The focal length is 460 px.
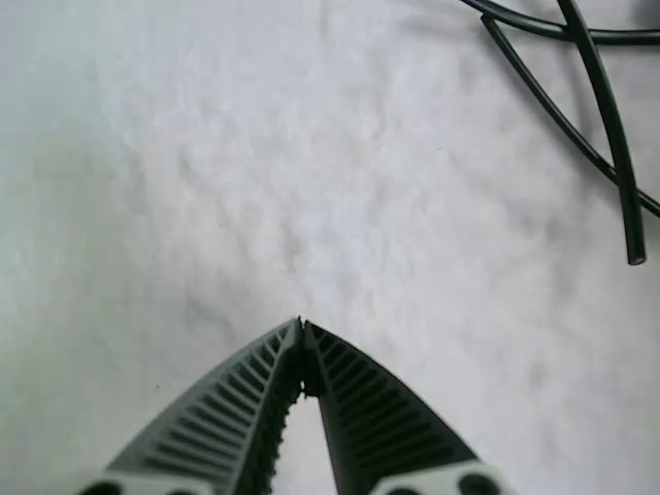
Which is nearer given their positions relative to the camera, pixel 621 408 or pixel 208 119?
pixel 621 408

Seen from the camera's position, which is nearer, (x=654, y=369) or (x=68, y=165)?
(x=654, y=369)

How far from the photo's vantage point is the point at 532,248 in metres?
0.16

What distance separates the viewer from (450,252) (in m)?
0.17

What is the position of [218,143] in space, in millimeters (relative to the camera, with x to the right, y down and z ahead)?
(-45, -41, 184)

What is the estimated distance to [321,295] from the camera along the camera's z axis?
6.76 inches

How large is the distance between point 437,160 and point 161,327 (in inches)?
4.80

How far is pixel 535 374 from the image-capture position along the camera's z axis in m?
0.16

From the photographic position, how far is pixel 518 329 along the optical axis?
6.31 inches

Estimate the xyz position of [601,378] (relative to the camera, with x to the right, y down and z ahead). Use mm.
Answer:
(90, 43, 155)

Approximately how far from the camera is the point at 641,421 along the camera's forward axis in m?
0.15

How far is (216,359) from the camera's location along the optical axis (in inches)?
6.88

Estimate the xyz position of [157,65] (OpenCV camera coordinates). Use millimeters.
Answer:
(-71, -75, 192)

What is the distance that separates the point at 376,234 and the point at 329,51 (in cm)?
7.4

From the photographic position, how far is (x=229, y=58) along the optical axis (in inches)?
7.37

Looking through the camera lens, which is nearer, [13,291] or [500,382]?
[500,382]

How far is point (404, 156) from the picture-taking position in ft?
0.57

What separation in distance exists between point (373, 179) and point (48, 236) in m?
0.13

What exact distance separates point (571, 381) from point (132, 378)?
6.22 inches

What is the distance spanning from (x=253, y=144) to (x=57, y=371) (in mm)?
118

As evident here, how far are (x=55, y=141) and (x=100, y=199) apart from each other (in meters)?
0.03
